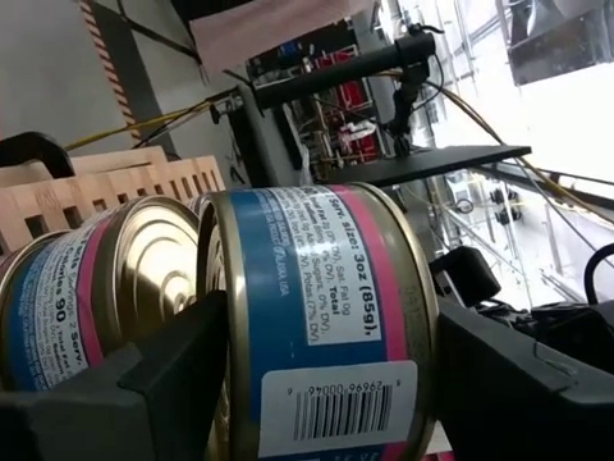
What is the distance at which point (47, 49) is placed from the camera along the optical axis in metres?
1.763

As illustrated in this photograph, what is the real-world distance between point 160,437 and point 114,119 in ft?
7.752

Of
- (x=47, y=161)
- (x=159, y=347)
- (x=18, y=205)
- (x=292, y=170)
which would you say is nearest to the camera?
(x=159, y=347)

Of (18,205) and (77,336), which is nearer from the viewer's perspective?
(77,336)

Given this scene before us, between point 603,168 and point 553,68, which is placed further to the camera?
point 553,68

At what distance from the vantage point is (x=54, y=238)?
15.0 centimetres

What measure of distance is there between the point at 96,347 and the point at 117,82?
8.262 ft

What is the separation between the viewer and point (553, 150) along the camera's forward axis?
10.967 ft

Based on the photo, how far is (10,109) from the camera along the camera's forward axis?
1.463m

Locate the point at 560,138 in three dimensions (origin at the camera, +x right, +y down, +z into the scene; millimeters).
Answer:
(1909, -689, 3221)

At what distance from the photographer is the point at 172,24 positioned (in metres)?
3.341

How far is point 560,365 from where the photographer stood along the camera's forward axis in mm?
68

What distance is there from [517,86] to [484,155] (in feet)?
11.140

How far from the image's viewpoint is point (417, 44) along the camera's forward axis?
88.3 cm

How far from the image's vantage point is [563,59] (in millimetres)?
3032

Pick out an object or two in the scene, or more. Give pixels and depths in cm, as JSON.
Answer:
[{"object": "blue-labelled tin", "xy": [314, 320], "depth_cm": 8.2}]

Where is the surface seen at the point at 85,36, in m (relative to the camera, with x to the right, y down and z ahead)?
(-1.156, -1.008, 2.083)

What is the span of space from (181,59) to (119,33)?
0.894 metres
